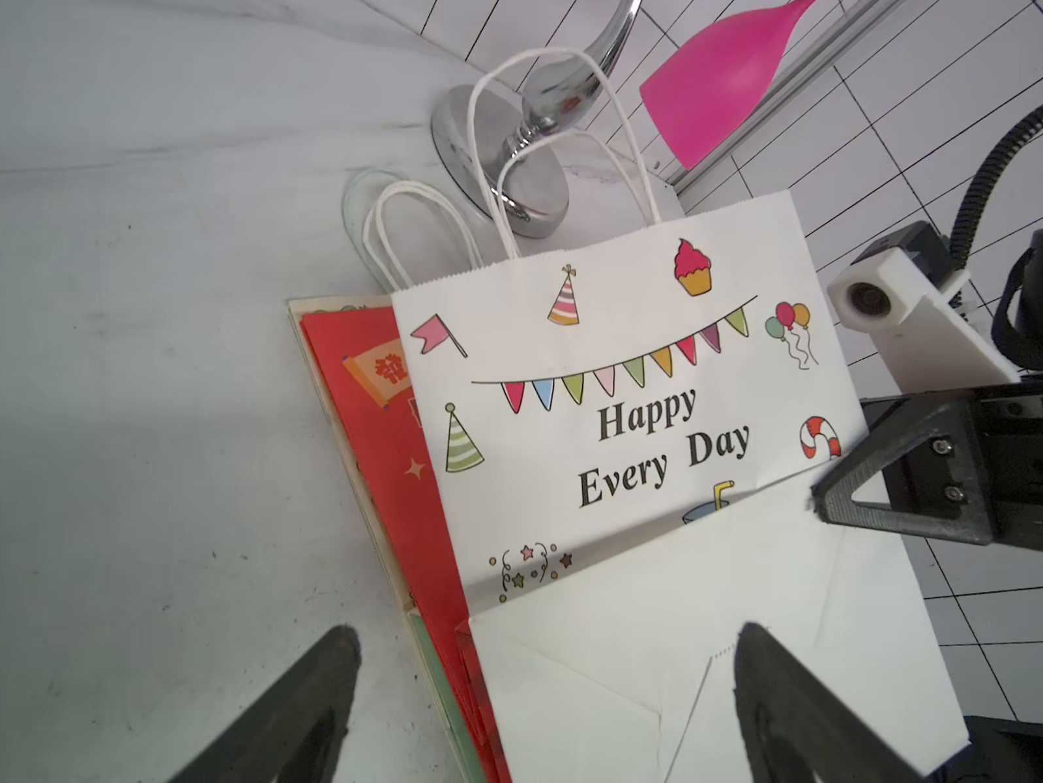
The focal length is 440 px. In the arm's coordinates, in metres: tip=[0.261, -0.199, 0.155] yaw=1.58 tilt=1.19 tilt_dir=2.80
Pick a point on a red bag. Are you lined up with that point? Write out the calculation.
Red bag: pixel (395, 460)
Where the gripper would land if it went straight down: (320, 673)
Offset right in the image ≈ 0.013 m
Offset up in the image ≈ 0.091 m
Image right, in the arm's axes = (cos(yaw), sin(yaw)) = (cos(1.58), sin(1.58)) = (-0.009, 1.000)
Image up, in the arm's axes = (-sin(yaw), cos(yaw)) = (-1.000, -0.009)
Move = offset right × image right + offset up × image up = 0.013 × (-0.009, 1.000) + 0.091 × (-1.000, -0.009) = (-0.091, 0.012) m
New position = tip + move = (0.261, -0.199) + (-0.091, 0.012) = (0.170, -0.187) m
Length of the move = √((-0.091)² + 0.012²) = 0.092 m
Lined up (within 0.02 m)? 0.092 ≥ 0.02, so no
